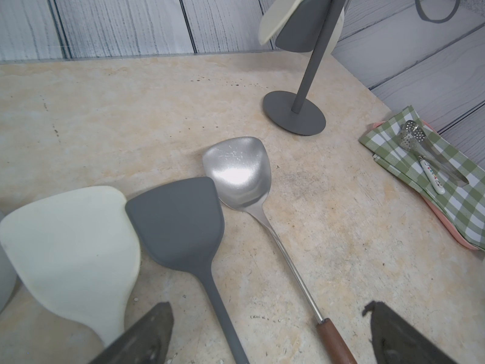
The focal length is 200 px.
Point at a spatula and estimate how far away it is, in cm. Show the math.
Pixel: (68, 239)
Edge pixels: (54, 195), (98, 335)
Size in pixels = sqrt((98 - 54)**2 + (335 - 195)**2) = 147 px
Physical size ~ 12.0 cm
Depth = focal length * physical size / size in pixels = 200 * 12.0 / 147 = 16.3 cm
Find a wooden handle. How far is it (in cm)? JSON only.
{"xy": [339, 352], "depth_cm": 21.2}
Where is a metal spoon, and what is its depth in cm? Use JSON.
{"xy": [236, 161], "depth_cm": 27.6}
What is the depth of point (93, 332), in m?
0.18
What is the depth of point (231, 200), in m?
0.28
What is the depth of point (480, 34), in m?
0.42
